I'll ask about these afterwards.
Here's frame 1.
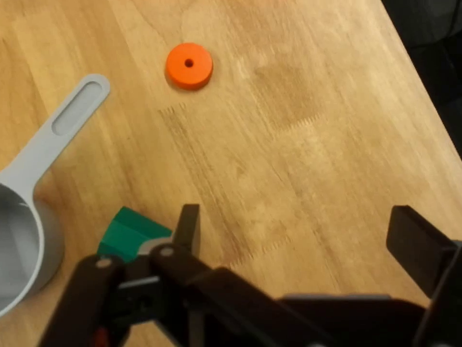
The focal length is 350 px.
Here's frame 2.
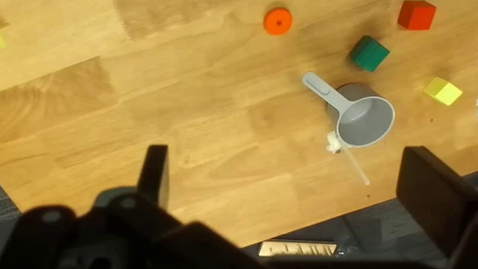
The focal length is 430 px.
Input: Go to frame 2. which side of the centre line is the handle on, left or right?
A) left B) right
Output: B
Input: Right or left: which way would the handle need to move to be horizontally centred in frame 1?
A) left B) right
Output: B
